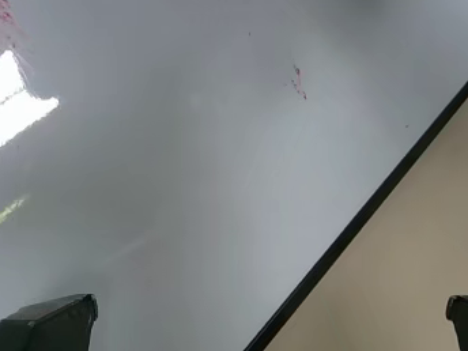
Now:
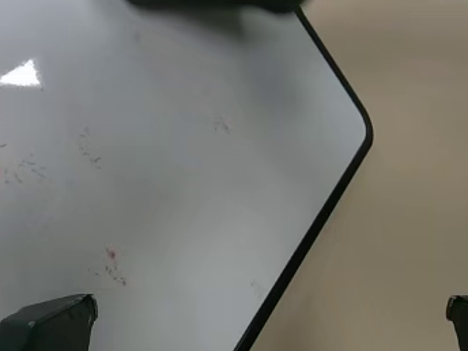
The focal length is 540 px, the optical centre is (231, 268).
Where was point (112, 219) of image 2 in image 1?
[297, 45]
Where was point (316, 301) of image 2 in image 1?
[457, 158]
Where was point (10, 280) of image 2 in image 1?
[218, 79]
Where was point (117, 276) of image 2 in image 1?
[298, 95]
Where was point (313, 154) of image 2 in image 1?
out of view
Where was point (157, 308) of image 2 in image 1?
[326, 129]
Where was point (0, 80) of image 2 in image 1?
out of view
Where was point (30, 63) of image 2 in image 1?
out of view
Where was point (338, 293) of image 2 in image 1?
out of view
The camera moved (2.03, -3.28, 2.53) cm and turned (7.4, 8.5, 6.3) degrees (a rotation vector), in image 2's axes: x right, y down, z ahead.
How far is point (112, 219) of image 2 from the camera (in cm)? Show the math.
Same point in image 1: (297, 45)
Lens distortion: small
Without the rotation = (297, 45) rotated by (-7.4, -8.5, -6.3) degrees = (196, 122)
Disparity in y = 122 - 219 = -97 px
Pixels from centre = 122 - 268 = -146 px
Depth = (focal length * move down - pixels from centre * move ahead) / disparity = (540 * (-3.28) - (-146) * 2.53) / (-97) = (-1771.2 - (-369.38)) / (-97) = -1401.82 / (-97) = 14.5 cm
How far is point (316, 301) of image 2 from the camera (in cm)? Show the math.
Same point in image 1: (457, 158)
Lens distortion: small
Without the rotation = (457, 158) rotated by (-7.4, -8.5, -6.3) degrees = (356, 214)
Disparity in y = 214 - 301 = -87 px
Pixels from centre = 214 - 268 = -54 px
Depth = (focal length * move down - pixels from centre * move ahead) / disparity = (540 * (-3.28) - (-54) * 2.53) / (-87) = (-1771.2 - (-136.62)) / (-87) = -1634.58 / (-87) = 18.8 cm
